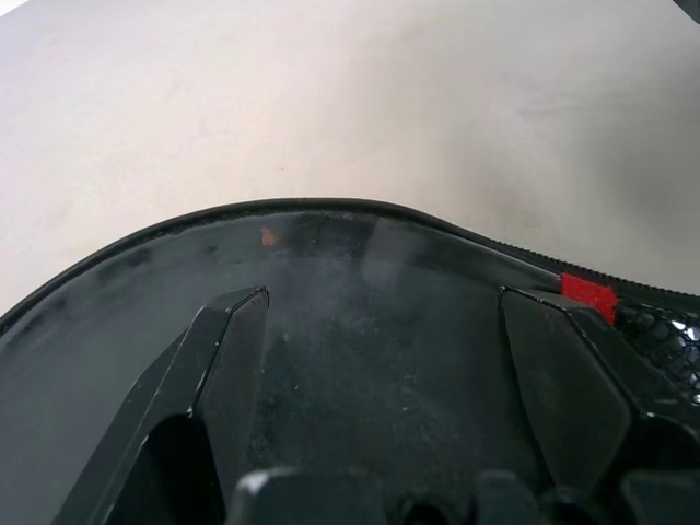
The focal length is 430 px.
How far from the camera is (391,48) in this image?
0.688 feet

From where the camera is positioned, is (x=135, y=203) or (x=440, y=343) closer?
(x=440, y=343)

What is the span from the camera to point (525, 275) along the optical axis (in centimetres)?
10.8

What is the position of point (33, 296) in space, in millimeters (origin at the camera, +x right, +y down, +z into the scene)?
(-98, 10, 133)

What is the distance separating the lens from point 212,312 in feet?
0.263

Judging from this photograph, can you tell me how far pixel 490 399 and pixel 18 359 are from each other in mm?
127

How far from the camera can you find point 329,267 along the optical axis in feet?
0.400

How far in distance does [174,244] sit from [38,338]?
4.6 cm

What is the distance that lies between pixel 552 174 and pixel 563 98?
1.66 inches

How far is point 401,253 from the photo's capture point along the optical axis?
0.396ft

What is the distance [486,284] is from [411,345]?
0.025m

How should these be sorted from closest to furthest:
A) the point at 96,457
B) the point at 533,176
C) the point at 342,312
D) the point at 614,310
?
1. the point at 96,457
2. the point at 614,310
3. the point at 342,312
4. the point at 533,176

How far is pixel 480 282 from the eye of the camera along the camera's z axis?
11.1 cm

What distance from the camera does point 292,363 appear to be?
0.106 m

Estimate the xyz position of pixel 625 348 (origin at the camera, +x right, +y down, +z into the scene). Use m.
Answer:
(0.044, 0.014, 0.069)

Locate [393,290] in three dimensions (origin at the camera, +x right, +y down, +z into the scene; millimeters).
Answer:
(12, 7, 115)

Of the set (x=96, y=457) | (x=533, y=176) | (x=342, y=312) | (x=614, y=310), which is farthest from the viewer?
(x=533, y=176)

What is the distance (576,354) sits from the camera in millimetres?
71

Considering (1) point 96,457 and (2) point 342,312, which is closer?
(1) point 96,457

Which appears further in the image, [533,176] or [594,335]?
[533,176]

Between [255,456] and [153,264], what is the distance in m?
0.068

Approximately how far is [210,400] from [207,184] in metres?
0.127

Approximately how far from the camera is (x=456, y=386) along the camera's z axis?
97mm
